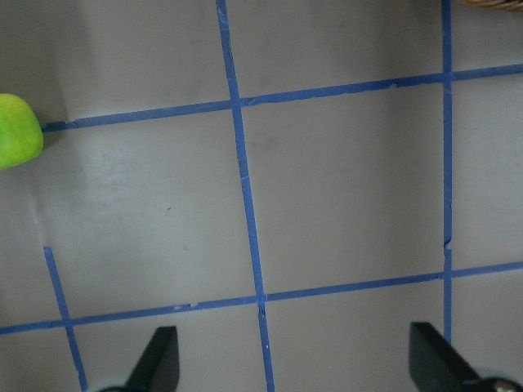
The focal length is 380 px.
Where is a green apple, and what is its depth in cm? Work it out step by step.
Position in the image: (20, 131)
Opposite edges: (21, 99), (21, 162)
Apparent size = 162 − 99 = 63 px
Physical size ≈ 6.6 cm
Depth = focal length × physical size / apparent size = 380 × 6.6 / 63 = 39.8 cm
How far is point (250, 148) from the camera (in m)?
0.432
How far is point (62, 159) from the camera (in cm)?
43.0
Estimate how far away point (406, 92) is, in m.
0.423
